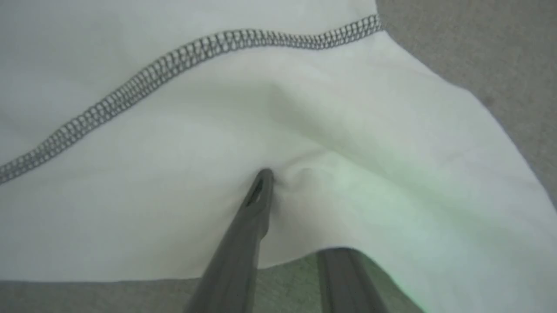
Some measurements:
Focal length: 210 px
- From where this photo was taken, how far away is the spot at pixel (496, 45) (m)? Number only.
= 0.094
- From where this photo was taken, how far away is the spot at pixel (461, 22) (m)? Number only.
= 0.093
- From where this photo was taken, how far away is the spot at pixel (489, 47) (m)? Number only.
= 0.094
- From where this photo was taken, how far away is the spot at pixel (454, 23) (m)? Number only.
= 0.093
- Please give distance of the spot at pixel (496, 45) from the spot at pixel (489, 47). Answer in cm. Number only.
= 0.4
